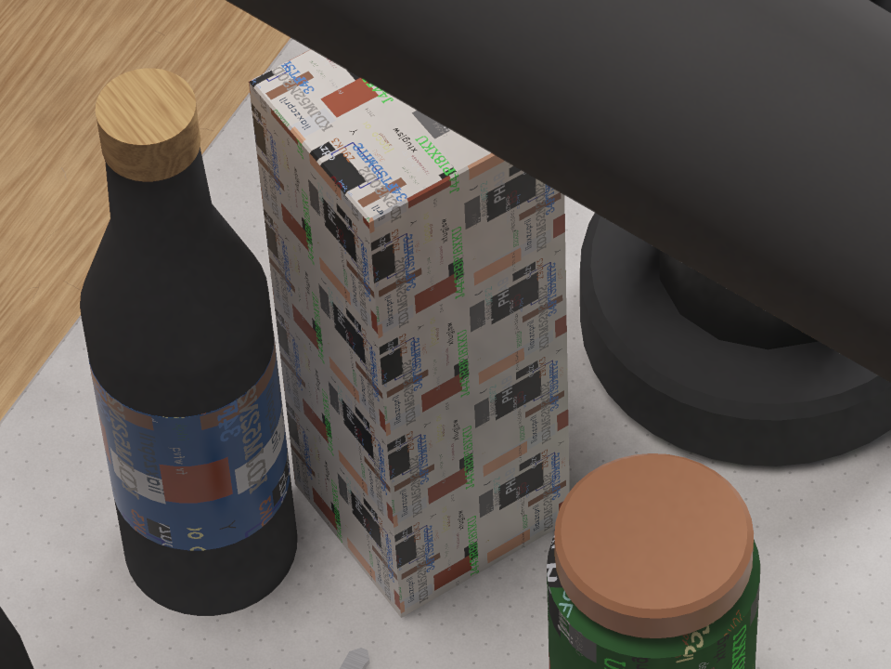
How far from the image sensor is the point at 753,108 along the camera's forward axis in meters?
0.722

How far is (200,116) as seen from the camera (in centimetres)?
231.8

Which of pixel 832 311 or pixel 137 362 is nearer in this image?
pixel 832 311

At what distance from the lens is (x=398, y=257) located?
3.782ft

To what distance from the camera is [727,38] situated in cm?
72.2

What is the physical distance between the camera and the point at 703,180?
0.727 metres

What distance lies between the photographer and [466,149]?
1146 millimetres

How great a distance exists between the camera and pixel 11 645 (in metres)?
1.107

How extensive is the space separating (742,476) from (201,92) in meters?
1.047

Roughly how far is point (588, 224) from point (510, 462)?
0.410 feet

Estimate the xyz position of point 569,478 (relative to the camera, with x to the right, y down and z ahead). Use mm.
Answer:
(43, 50, 1335)

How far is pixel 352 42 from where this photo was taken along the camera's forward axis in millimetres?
726

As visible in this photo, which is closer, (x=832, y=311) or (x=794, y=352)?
(x=832, y=311)

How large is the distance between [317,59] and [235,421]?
5.03 inches

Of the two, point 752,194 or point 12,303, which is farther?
point 12,303

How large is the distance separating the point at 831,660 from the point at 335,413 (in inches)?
7.40

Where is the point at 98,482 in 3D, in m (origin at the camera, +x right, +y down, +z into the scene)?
(-0.121, 0.052, 1.341)
